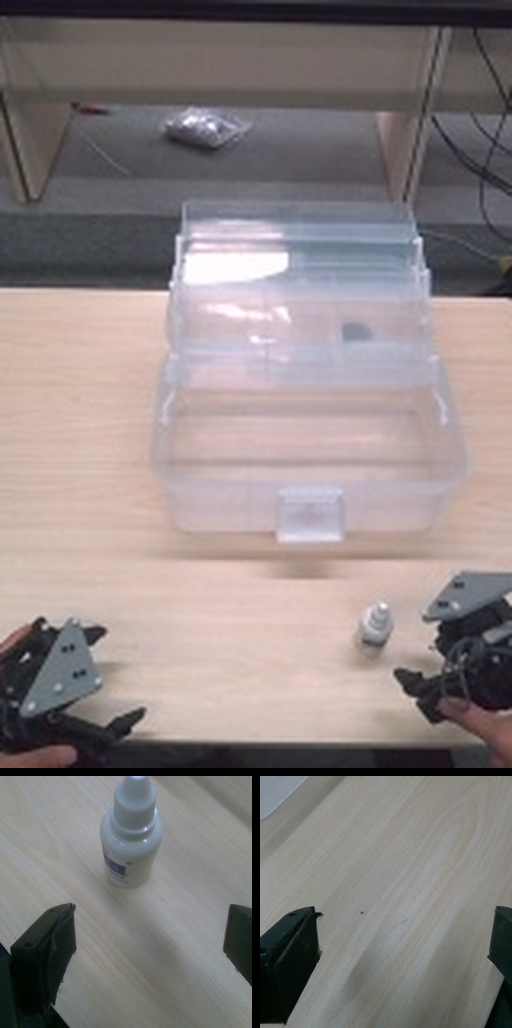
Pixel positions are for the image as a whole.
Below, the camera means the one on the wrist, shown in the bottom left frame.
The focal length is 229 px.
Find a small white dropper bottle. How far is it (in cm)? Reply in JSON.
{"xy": [132, 839], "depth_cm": 10.1}
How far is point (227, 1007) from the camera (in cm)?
13.9
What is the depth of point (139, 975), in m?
0.141
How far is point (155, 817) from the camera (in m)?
0.098
